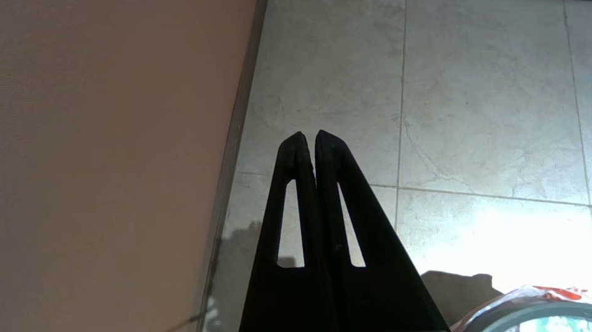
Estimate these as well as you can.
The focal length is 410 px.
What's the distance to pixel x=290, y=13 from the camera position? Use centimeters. Roughly 89.8 centimetres.
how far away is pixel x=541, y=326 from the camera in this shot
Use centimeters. Roughly 37.5 centimetres.
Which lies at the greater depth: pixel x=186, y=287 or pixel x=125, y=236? Pixel x=186, y=287.
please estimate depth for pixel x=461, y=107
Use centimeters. Roughly 77.8 centimetres.
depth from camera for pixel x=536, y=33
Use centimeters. Roughly 81.3 centimetres.
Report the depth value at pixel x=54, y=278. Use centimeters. Roughly 33.0 centimetres.
